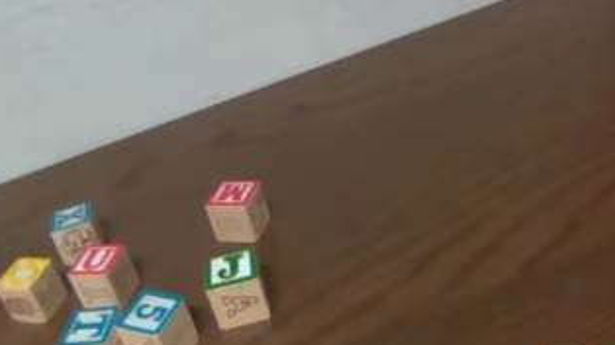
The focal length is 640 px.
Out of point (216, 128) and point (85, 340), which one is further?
point (216, 128)

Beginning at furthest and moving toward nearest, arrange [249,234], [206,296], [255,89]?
[255,89] > [249,234] > [206,296]

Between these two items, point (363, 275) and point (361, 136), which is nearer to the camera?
point (363, 275)

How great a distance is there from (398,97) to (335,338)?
0.894ft

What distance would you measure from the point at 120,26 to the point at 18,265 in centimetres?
26.1

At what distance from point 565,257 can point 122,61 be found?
0.409 metres

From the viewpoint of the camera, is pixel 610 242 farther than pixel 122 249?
No

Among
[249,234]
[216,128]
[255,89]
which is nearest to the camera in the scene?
[249,234]

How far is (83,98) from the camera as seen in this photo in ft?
1.911

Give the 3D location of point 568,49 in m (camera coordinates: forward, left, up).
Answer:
(0.558, -0.208, 0.099)

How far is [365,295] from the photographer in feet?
1.172

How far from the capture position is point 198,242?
0.431 m

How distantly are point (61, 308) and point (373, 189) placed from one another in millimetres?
224

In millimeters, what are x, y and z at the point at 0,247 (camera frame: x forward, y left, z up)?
(481, 248, -61)

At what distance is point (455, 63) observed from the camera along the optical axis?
0.586 meters

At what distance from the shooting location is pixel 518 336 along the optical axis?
0.315 metres

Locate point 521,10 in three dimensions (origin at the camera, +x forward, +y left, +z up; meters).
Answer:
(0.656, -0.202, 0.155)

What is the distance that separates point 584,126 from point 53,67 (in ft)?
1.420

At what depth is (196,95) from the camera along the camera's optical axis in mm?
621

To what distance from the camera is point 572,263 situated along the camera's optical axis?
35.0cm

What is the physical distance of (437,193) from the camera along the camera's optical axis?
0.426m

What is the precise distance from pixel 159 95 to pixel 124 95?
34 millimetres

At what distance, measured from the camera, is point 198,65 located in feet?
1.999
